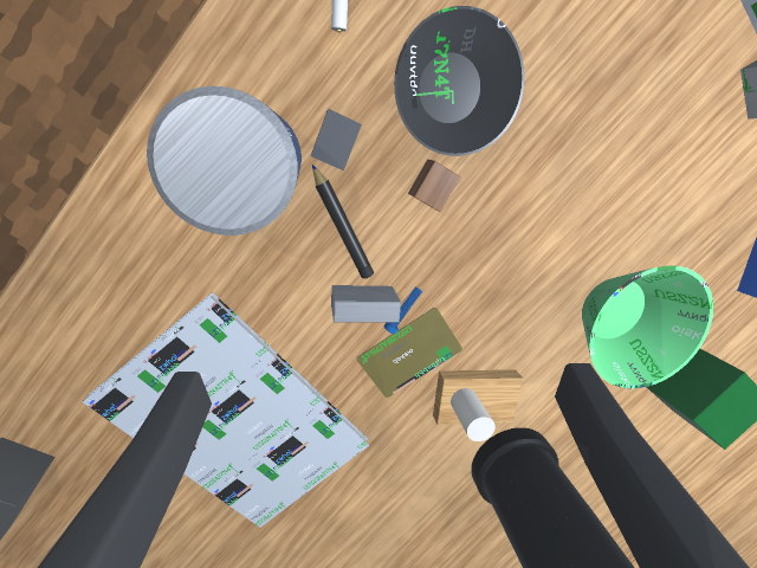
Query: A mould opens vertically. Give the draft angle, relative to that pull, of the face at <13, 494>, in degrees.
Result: approximately 0 degrees
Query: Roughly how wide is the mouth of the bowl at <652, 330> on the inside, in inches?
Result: approximately 4 inches
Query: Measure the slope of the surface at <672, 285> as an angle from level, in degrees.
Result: approximately 62 degrees
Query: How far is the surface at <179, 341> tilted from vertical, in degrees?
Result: approximately 90 degrees
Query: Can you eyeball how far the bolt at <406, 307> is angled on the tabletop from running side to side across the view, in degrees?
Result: approximately 55 degrees
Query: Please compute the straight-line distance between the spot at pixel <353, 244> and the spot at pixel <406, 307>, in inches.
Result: approximately 3 inches
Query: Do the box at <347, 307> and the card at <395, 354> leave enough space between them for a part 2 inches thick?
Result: no
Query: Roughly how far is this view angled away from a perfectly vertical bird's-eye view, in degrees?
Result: approximately 22 degrees
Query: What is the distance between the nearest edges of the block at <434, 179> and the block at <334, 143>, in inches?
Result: approximately 2 inches
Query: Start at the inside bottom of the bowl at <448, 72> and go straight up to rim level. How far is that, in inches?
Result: approximately 1 inch
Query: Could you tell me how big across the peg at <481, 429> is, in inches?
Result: approximately 1 inch
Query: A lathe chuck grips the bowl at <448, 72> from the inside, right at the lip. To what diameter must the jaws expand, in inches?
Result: approximately 3 inches
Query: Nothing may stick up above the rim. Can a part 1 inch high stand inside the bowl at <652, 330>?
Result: yes
